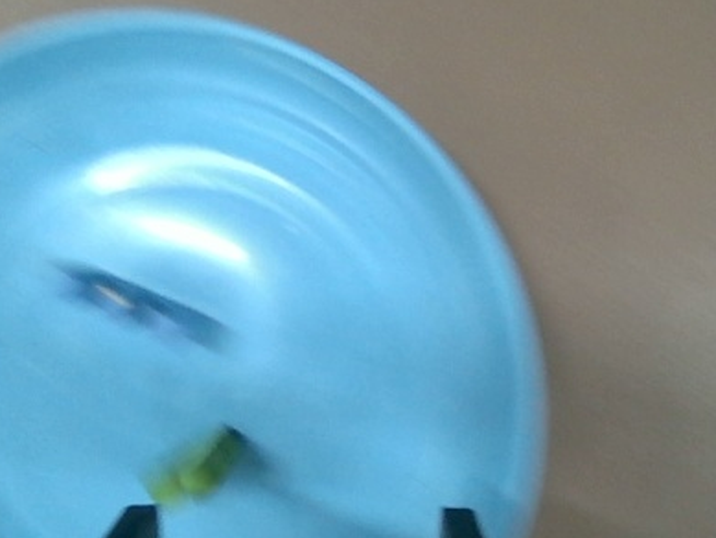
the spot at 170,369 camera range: 199 mm.
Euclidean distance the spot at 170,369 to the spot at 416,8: 122 mm.
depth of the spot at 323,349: 197 mm.
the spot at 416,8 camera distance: 200 mm.
